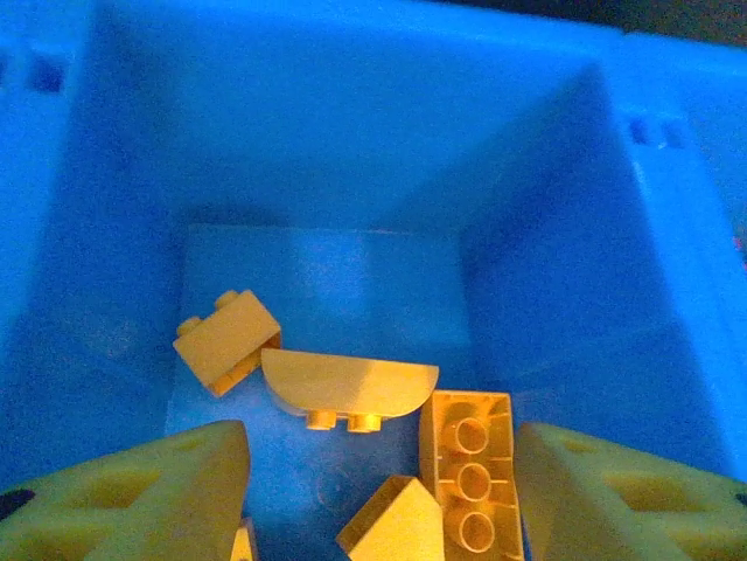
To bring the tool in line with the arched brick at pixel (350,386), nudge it left.
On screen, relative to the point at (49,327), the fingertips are lower.
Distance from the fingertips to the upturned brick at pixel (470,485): 8.9 centimeters.
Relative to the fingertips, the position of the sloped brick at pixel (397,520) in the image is lower.
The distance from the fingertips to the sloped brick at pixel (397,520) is 6.7 centimeters.
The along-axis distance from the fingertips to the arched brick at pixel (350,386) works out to 5.7 centimeters.
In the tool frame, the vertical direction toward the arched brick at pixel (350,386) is down.
